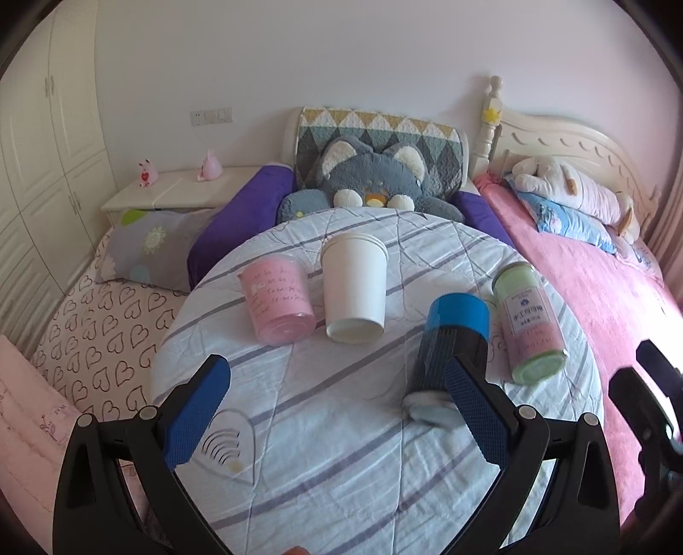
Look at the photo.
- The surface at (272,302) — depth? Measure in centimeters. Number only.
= 21.9
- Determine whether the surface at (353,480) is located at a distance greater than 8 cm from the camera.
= yes
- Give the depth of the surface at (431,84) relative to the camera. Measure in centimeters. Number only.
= 82.6
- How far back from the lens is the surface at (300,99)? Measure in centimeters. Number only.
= 95.2
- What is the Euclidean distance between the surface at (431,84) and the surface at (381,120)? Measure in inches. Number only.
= 11.7
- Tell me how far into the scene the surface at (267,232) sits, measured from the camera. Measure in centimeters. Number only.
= 38.1
